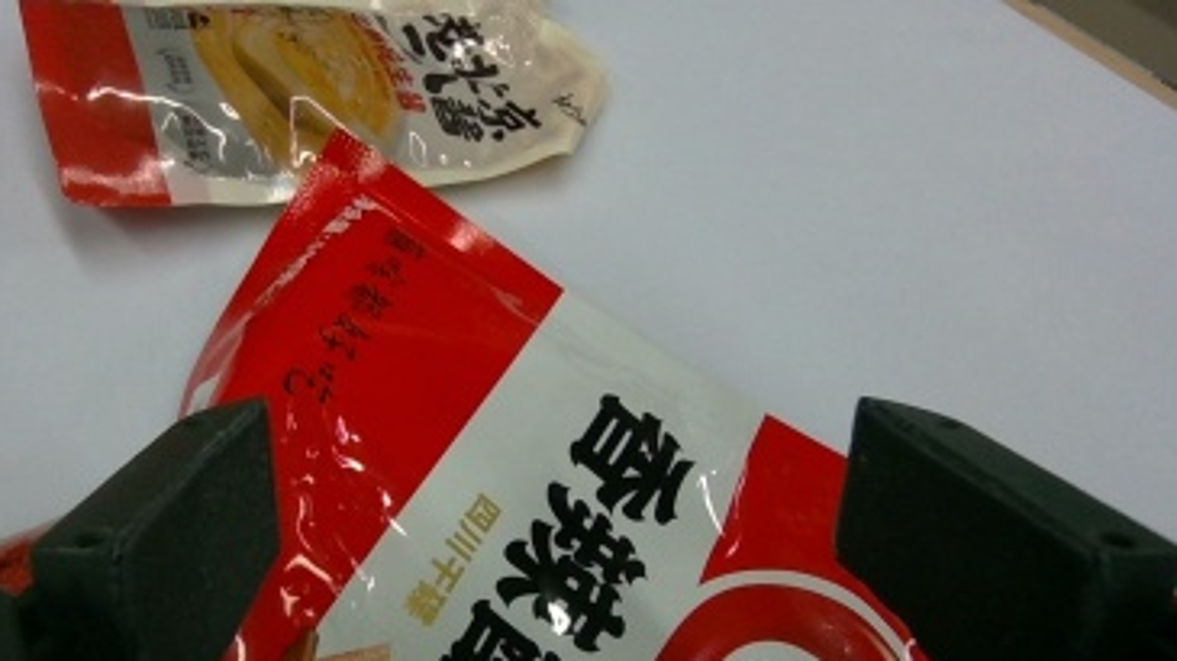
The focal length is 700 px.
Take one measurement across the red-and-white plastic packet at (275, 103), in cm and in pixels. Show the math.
True span ≈ 15.0 cm
Edges: (40, 103), (601, 103)
Span in pixels = 601 − 40 = 561 px
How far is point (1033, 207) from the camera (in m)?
0.248
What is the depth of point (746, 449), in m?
0.164
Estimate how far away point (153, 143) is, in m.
0.161
